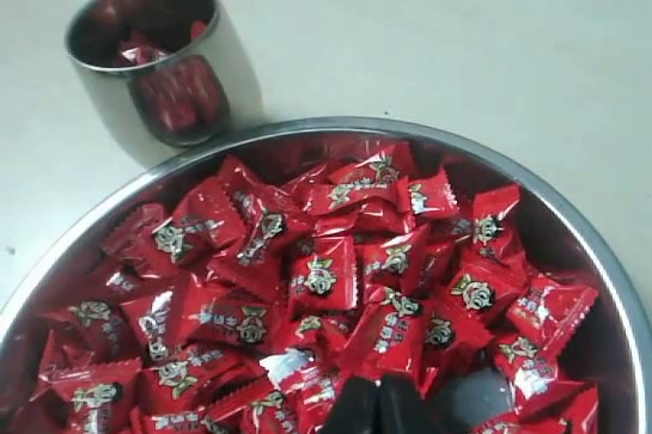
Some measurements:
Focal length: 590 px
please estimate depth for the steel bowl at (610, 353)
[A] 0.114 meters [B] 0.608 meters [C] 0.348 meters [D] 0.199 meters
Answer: D
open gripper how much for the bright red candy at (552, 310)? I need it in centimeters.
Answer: 2.2 centimeters
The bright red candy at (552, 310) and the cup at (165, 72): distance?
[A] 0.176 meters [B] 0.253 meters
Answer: A
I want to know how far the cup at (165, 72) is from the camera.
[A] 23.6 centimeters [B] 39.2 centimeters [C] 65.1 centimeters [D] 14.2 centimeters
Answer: A
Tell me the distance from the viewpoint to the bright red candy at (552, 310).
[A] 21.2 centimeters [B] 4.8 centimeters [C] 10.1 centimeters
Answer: A
